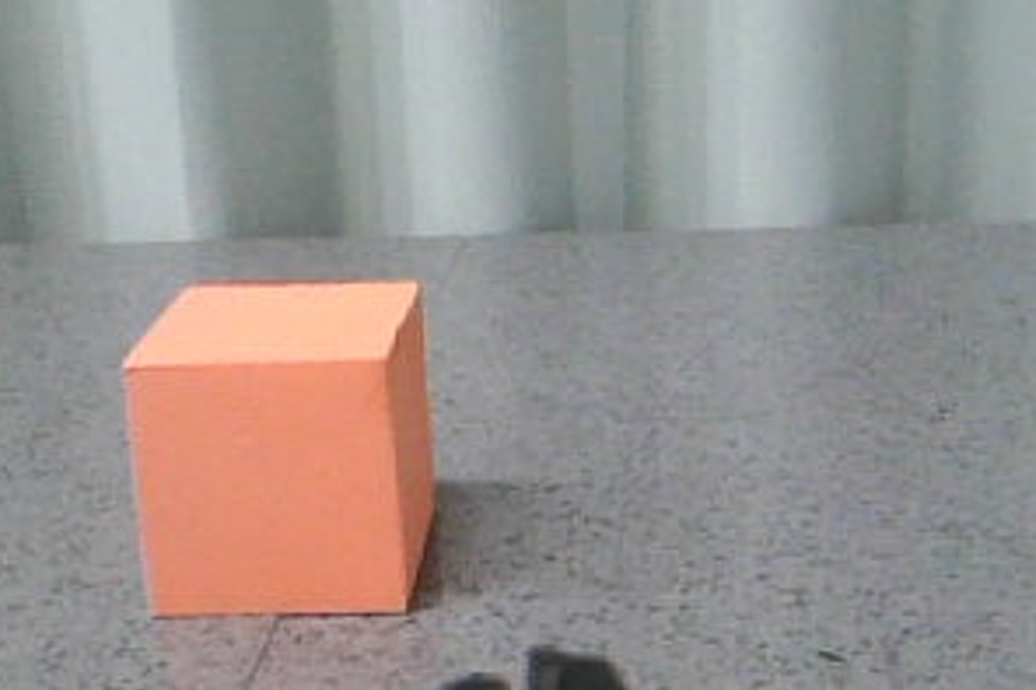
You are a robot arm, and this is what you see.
The orange cube has a width of 7.0 cm.
